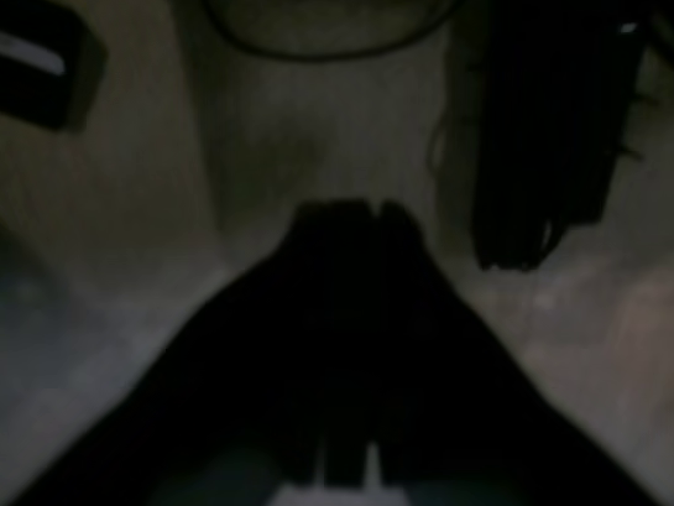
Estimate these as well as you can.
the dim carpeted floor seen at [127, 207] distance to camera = 28.3 in
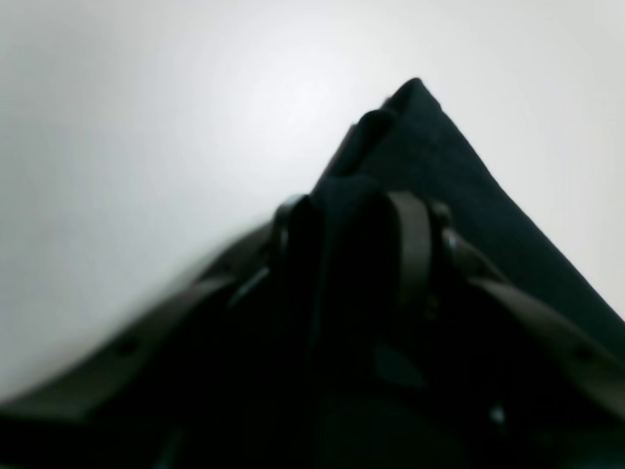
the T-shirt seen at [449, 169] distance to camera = 5.7 in
